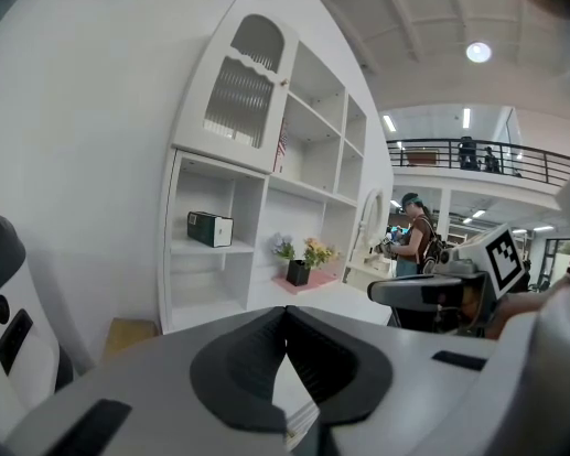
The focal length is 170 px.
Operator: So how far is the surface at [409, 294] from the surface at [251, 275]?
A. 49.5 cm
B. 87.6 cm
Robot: A.
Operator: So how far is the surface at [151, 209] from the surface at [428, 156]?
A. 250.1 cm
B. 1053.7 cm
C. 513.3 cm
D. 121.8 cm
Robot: C.
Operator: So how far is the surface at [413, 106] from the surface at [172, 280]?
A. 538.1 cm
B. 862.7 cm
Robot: A.
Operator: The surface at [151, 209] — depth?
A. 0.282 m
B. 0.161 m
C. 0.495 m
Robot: C.
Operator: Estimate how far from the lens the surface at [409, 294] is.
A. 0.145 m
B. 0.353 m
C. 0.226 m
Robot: A.
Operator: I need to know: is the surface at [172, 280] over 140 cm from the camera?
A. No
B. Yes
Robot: A.
